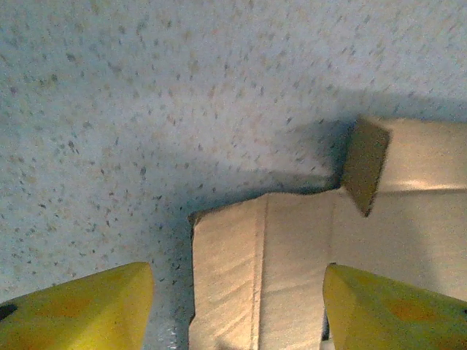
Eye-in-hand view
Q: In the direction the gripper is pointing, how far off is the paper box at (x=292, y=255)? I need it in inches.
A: approximately 2.9 in
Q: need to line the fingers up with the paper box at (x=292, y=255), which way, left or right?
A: right
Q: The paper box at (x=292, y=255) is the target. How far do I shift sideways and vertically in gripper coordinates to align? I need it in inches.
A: 1.4 in to the right / 2.3 in down
